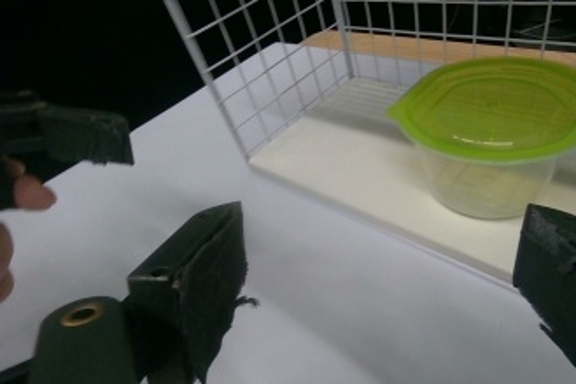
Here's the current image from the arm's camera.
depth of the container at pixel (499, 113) 21.3 cm.
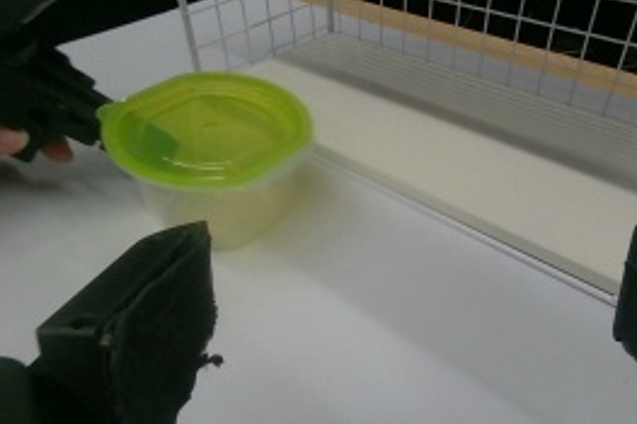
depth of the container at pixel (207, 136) 31.6 cm.
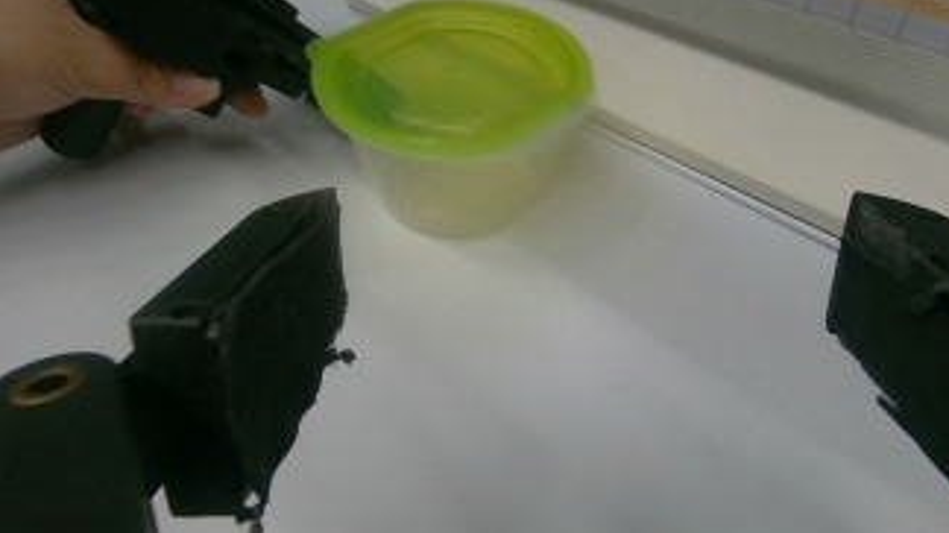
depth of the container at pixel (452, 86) 27.5 cm.
